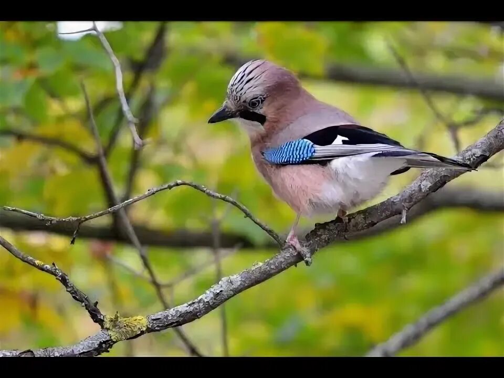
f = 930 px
Q1. Need depth of the bird from the camera. Measure in mm. No need to be exact. Don't use digits.
A1. One thousand thirty-three millimetres

Q2. What would the thin twig at (131, 230) measure tip to tip? Measure in mm. No need to be exact. Don't use digits.
A2. Three hundred sixty-four millimetres

